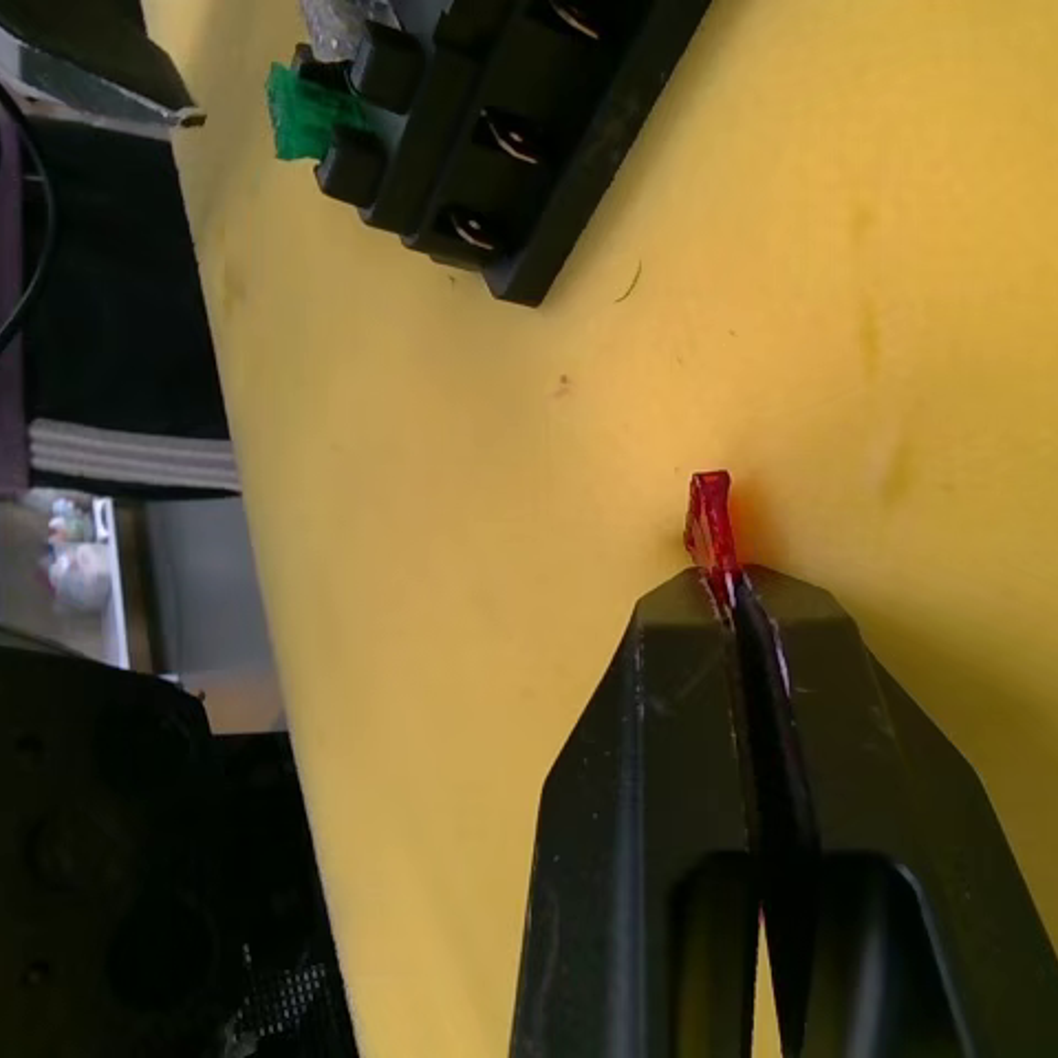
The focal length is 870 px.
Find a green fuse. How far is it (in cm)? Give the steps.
Pixel: (307, 111)
Endpoints: (270, 112), (360, 112)
Apparent span = 360 - 270 = 90 px
Actual span ≈ 1.3 cm
Depth = focal length · actual span / apparent span = 870 · 1.3 / 90 = 12.6 cm
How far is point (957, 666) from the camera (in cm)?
8.3
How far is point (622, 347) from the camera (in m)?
0.12
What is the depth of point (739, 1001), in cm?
6.3
